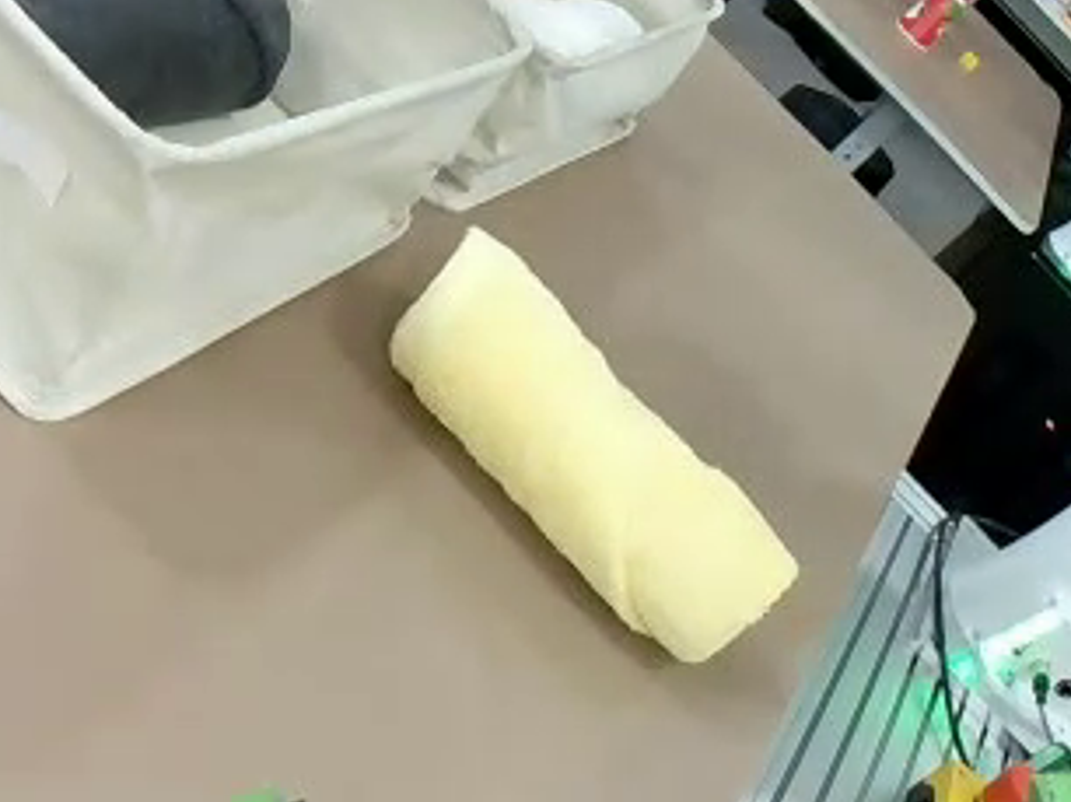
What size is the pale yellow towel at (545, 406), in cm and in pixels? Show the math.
Actual size ≈ 20.6 cm
Edges: (434, 285), (746, 625)
Size in pixels = √((746 − 434)² + (625 − 285)²) = 461 px
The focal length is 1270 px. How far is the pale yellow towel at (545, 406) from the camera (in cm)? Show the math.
Depth = focal length × actual size ÷ size in pixels = 1270 × 20.6 ÷ 461 = 56.8 cm
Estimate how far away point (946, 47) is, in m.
2.436
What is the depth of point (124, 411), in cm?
47.5
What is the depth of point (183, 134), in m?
0.590
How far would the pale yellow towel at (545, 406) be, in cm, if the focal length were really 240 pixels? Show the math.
Depth = focal length × actual size ÷ size in pixels = 240 × 20.6 ÷ 461 = 10.7 cm
